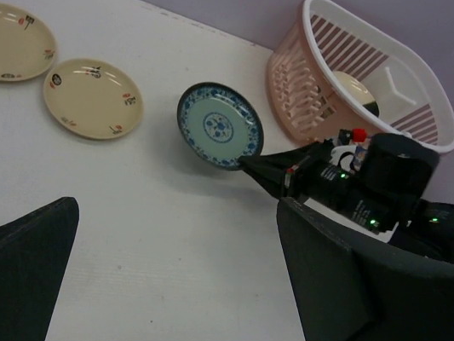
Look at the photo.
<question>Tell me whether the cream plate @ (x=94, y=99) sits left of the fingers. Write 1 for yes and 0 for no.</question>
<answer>1</answer>
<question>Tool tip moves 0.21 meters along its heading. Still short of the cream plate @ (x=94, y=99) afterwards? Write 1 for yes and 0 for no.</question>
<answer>1</answer>
